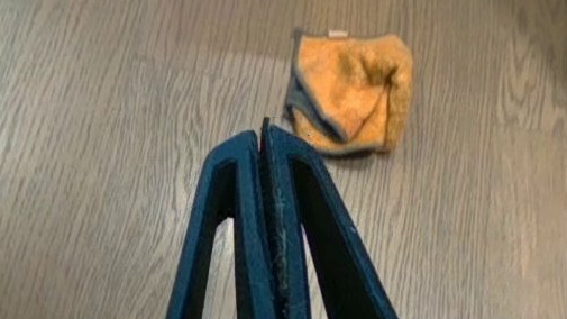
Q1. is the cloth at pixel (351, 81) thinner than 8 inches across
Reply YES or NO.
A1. YES

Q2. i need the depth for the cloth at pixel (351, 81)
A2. 0.717 meters

